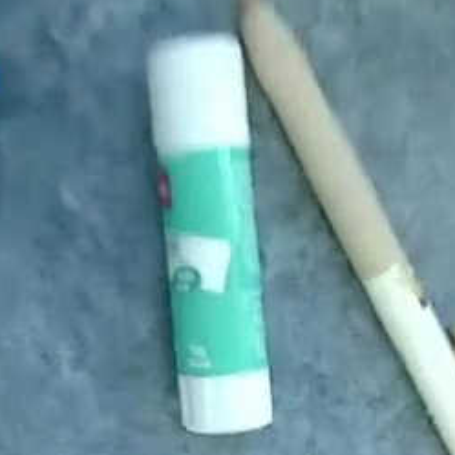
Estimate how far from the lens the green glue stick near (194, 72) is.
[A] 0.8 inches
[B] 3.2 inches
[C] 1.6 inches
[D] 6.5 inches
D
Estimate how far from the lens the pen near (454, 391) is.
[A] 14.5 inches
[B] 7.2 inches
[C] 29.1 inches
B
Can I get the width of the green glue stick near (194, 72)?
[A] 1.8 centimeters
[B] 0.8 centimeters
A
